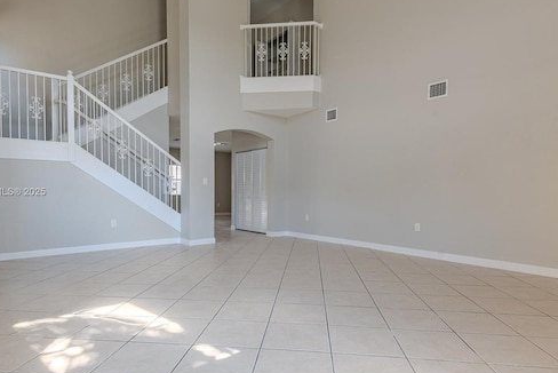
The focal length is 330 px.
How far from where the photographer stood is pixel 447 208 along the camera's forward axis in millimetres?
4775

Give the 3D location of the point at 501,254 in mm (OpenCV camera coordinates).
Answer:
(2771, 855, 4290)

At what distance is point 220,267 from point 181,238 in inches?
81.1

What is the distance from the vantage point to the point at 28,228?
461 centimetres

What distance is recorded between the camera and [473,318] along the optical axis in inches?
103

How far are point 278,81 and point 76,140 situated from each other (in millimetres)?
3710

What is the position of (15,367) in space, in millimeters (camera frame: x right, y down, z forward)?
(-1461, 1005, 1773)

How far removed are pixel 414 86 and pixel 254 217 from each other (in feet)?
14.6

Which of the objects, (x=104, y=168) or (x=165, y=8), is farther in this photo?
(x=165, y=8)

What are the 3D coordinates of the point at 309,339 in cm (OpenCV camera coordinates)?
(20, 101, 220)

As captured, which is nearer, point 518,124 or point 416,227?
point 518,124

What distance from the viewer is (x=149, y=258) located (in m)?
4.71

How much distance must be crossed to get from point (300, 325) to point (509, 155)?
3.50 metres

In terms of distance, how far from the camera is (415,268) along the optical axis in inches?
169

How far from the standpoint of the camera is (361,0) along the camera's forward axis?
582 cm

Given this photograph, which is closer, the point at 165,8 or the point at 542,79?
the point at 542,79

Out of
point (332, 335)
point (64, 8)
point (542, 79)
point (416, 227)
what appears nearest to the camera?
point (332, 335)

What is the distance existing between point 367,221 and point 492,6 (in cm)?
338

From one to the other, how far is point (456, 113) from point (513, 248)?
73.7 inches

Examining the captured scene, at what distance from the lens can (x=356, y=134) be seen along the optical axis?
233 inches

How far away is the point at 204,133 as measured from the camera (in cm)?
598

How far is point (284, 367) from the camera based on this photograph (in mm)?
1838

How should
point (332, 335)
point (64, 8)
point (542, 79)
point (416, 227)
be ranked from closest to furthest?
point (332, 335)
point (542, 79)
point (416, 227)
point (64, 8)
